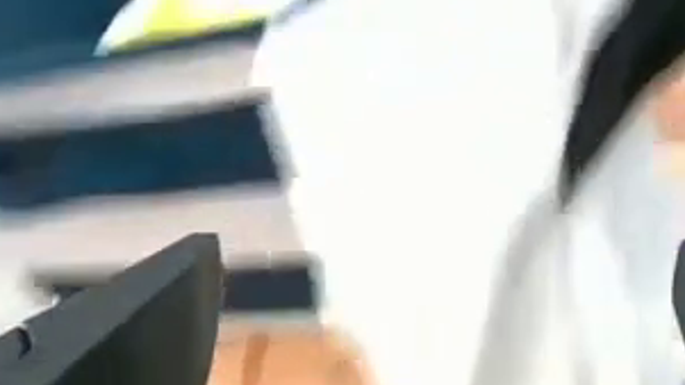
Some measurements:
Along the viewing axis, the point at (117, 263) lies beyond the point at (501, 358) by 28.7 cm.
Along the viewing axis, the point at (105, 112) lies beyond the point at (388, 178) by 16.3 cm.
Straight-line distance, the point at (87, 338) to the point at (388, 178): 10.1 cm.
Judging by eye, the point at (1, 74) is 31.8 cm from the camera.
